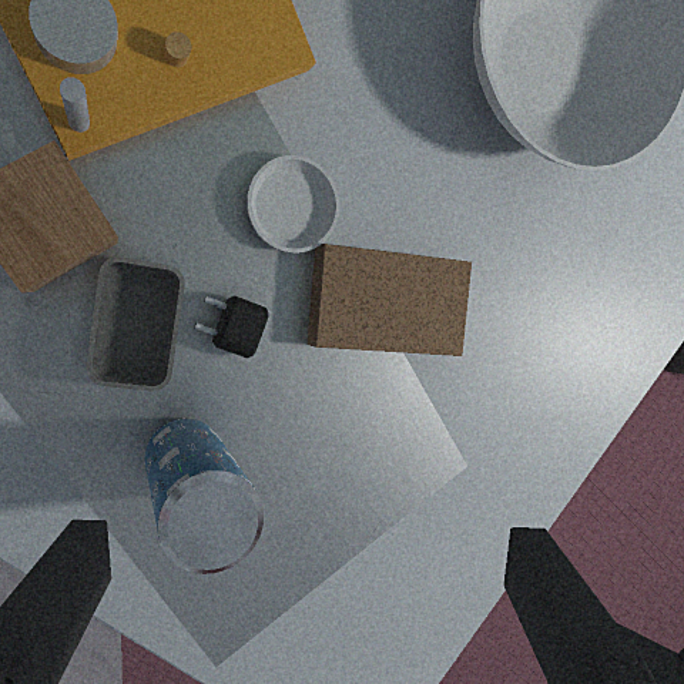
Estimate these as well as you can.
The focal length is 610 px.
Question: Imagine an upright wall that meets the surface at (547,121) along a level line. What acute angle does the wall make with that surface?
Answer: 76 degrees

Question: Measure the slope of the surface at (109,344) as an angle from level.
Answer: 0 degrees

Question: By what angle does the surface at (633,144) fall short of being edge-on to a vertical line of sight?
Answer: 23 degrees

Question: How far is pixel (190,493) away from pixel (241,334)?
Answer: 5 inches

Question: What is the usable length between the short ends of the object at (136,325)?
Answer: 3 inches

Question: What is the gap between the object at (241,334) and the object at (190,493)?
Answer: 2 inches

